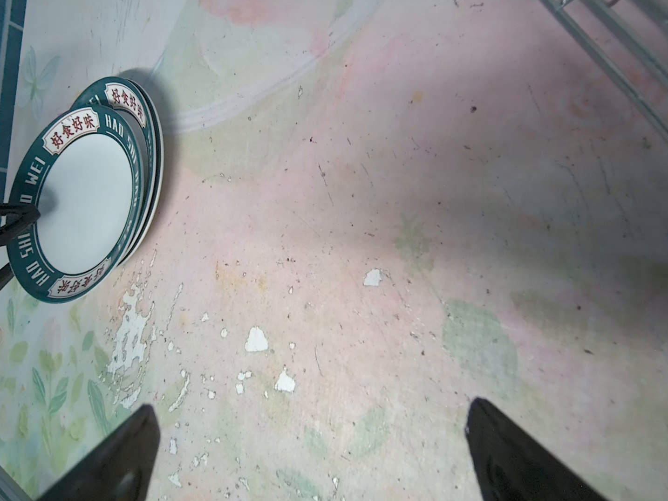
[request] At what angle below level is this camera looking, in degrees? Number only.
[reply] 67
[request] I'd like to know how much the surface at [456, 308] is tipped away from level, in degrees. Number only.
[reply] 0
